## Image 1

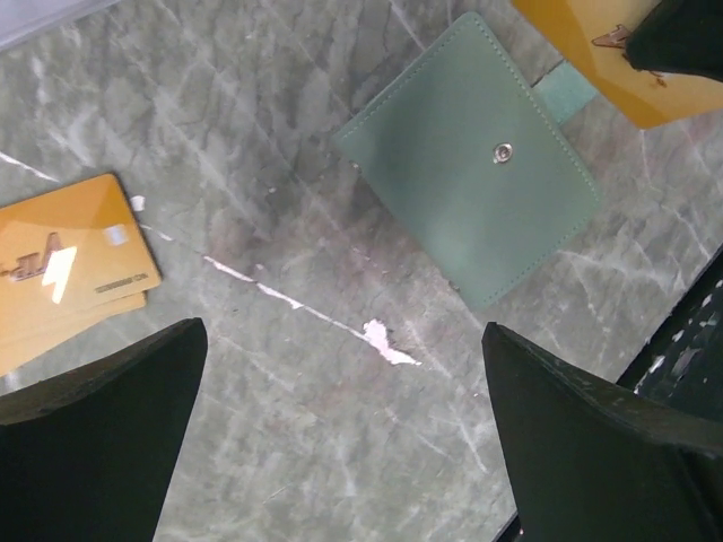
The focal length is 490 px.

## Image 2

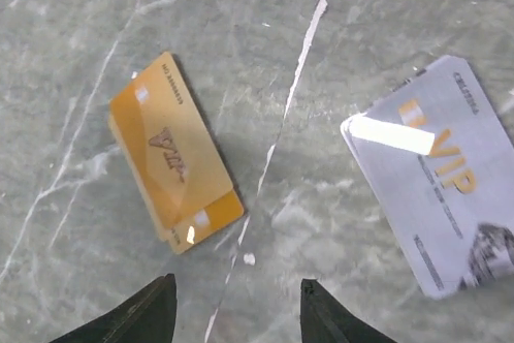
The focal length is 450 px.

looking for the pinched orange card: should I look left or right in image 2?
left
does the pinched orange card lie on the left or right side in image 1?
right
